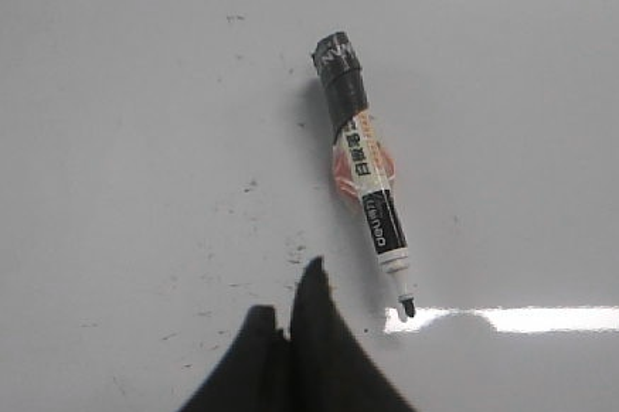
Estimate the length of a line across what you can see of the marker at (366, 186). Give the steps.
Real size ≈ 11.4 cm
Edge pixels: (333, 34), (386, 272)
Size in the image = √((386 - 333)² + (272 - 34)²) = 244 px
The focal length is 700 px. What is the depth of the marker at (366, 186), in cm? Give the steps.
Distance from the camera = focal length · real size / size in the image = 700 · 11.4 / 244 = 32.7 cm
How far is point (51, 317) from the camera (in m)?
0.339
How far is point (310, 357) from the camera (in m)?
0.099
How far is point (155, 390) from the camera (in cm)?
32.8
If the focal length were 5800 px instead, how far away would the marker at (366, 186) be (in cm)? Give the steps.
Distance from the camera = focal length · real size / size in the image = 5800 · 11.4 / 244 = 271.0 cm
